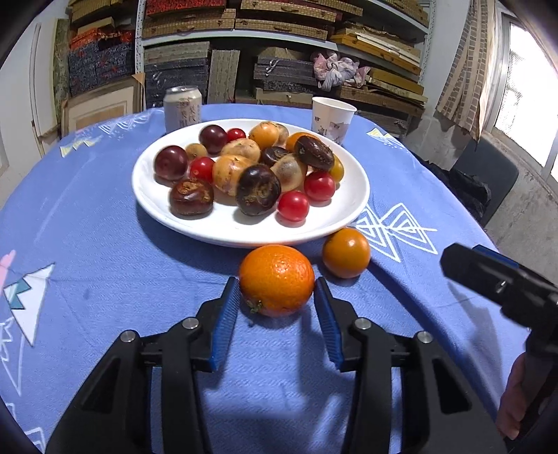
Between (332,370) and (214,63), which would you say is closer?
(332,370)

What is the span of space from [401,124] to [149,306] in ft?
5.618

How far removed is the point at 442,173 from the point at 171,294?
1266mm

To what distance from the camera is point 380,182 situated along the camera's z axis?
0.933 ft

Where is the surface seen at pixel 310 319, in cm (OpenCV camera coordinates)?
(2.4, 6.1, 13.6)

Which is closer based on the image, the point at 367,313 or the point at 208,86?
the point at 367,313

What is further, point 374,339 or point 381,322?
point 381,322

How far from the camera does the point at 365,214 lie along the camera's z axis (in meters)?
0.224

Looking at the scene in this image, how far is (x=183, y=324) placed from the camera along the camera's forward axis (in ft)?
0.246

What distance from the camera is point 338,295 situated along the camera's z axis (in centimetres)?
15.1

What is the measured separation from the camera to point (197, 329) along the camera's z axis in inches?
2.89

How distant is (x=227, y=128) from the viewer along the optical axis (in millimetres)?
292

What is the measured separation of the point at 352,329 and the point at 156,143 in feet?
0.885

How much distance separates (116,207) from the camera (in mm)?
186

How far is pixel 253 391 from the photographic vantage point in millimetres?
97

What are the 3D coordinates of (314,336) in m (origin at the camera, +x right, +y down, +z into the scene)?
(0.026, 0.070, 0.127)

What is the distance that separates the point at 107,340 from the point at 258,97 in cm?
130.6
